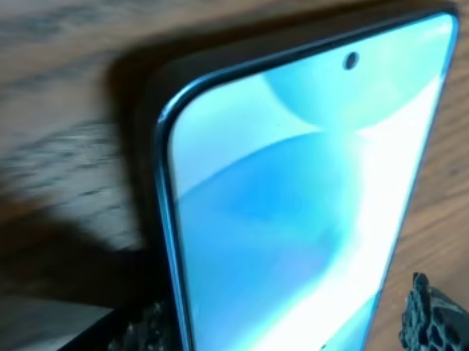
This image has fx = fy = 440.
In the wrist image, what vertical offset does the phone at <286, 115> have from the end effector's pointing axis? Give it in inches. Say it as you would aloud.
Two inches up
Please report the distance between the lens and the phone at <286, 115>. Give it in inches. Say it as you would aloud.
Three inches
